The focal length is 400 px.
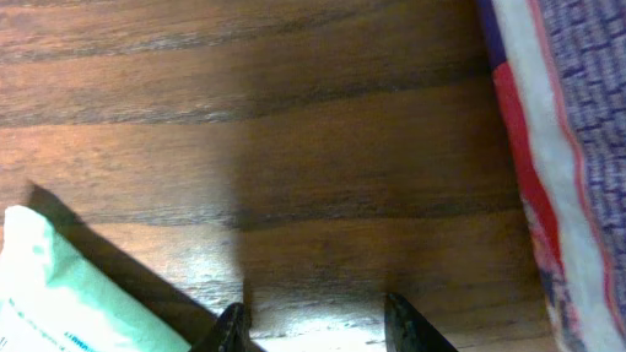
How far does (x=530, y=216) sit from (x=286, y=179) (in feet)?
0.17

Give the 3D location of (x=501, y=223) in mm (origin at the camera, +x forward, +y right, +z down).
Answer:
(92, 43, 11)

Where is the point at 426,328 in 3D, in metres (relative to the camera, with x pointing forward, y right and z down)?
(0.076, 0.022, 0.029)

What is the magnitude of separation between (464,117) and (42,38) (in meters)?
0.10

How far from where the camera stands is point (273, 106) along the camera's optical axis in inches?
3.56

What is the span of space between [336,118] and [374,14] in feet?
0.08

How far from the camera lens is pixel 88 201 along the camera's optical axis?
97 mm

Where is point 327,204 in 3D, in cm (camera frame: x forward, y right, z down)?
(9.4, 0.3, 0.7)

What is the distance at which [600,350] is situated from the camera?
0.228ft

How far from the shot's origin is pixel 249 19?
87mm

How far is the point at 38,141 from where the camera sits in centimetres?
9.5

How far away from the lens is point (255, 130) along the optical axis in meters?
0.09

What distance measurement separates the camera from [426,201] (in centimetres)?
9.2

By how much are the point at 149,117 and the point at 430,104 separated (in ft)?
0.21

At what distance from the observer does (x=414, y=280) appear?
9.6cm

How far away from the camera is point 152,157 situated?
0.09 metres

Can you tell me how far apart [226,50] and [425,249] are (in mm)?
65

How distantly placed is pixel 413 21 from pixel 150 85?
2.36 inches
